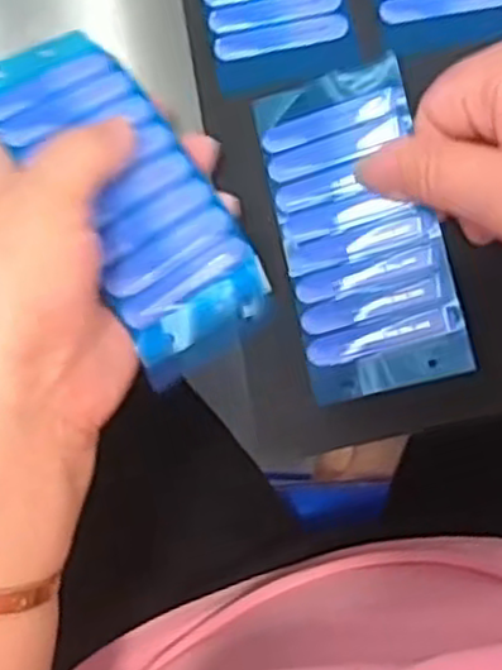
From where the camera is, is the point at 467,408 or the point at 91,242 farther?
the point at 467,408

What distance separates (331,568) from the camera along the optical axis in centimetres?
38.4

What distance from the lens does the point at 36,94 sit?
0.288 meters

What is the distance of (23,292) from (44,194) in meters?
0.030

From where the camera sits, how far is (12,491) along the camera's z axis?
0.247 metres

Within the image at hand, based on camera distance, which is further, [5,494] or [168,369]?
[168,369]

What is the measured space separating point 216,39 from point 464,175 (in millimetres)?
119

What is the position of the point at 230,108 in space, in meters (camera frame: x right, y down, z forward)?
(-0.008, -0.087, 0.334)

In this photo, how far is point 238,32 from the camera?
0.340m

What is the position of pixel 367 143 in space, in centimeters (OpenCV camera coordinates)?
(4.2, -7.0, 32.4)

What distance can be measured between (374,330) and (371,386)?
0.064 feet

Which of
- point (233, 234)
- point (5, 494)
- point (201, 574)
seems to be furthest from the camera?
point (201, 574)

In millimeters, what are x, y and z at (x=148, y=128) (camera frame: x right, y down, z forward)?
(-36, -71, 298)

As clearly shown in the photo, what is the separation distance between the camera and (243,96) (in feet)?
1.098

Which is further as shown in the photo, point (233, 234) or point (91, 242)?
point (233, 234)

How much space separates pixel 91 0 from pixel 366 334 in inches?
19.04

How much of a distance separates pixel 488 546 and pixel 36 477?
0.761 ft

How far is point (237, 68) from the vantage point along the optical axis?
0.337 meters

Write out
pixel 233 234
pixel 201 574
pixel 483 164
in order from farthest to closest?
pixel 201 574 → pixel 233 234 → pixel 483 164

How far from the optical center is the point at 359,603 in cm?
35.0

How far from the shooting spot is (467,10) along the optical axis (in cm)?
34.2

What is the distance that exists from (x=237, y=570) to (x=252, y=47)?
0.268 m

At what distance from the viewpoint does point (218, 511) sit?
464 mm
